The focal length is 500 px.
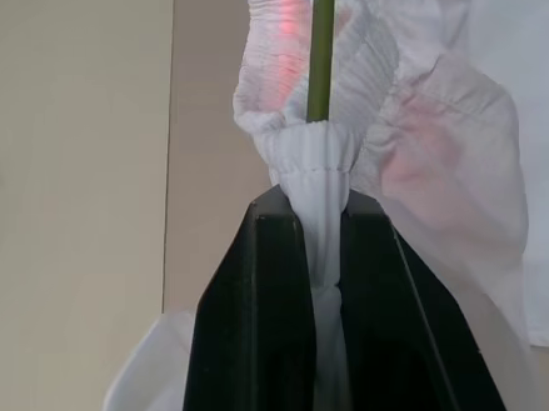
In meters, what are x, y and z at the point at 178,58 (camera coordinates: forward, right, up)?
(0.373, -0.075, 0.115)

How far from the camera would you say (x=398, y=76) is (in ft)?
0.44

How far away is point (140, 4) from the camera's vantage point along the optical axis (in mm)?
414

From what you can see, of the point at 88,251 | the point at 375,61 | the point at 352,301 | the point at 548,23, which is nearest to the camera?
the point at 352,301

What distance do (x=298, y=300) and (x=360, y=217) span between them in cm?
1.7

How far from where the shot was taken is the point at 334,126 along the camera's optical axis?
78 millimetres

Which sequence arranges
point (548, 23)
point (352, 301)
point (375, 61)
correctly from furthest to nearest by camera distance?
point (548, 23) > point (375, 61) > point (352, 301)

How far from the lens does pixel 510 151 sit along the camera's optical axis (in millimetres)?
129

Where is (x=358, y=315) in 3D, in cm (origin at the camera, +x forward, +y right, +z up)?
(6.4, 1.1, -1.4)

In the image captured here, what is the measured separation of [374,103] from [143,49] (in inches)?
12.76

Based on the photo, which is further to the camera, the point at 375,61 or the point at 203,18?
the point at 203,18

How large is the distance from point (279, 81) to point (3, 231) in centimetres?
35.3

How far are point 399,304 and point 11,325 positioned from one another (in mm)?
360

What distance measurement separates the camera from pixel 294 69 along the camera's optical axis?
0.12 metres

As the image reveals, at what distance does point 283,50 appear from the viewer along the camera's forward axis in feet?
0.40

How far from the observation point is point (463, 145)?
130 mm

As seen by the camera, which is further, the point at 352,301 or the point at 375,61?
the point at 375,61

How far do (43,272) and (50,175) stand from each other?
0.264 ft

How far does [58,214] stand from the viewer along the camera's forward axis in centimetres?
37.0

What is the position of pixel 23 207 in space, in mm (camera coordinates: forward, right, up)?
(387, -202, -2)

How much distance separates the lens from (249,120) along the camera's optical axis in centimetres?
10.7

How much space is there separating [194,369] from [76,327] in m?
0.30

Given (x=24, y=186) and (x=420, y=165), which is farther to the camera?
(x=24, y=186)
